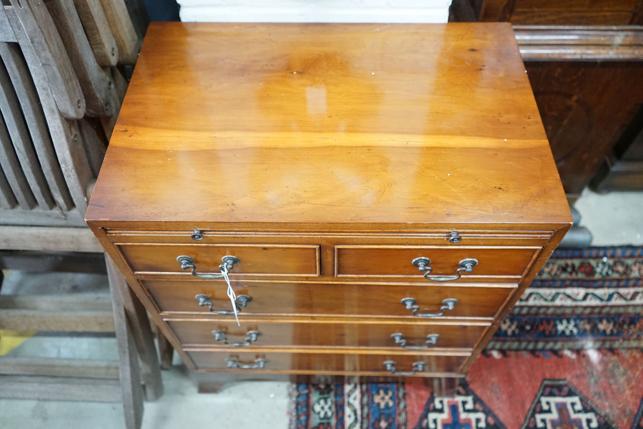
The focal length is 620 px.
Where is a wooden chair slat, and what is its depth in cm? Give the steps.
Position in the image: (56, 121)
Opposite edges: (12, 0), (85, 210)
Size in pixels = sqrt((85 - 12)^2 + (210 - 0)^2) = 222 px
Physical size ≈ 39.3 cm
Distance = focal length * physical size / size in pixels = 620 * 39.3 / 222 = 109.8 cm
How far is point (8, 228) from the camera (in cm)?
125.1
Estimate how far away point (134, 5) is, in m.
1.22
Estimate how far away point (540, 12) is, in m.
1.24
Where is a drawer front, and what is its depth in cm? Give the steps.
Position in the image: (326, 298)
Opposite edges: (152, 296), (504, 301)
Size in pixels = sqrt((504 - 152)^2 + (301 - 296)^2) = 352 px
Physical size ≈ 63.6 cm
Distance = focal length * physical size / size in pixels = 620 * 63.6 / 352 = 112.0 cm
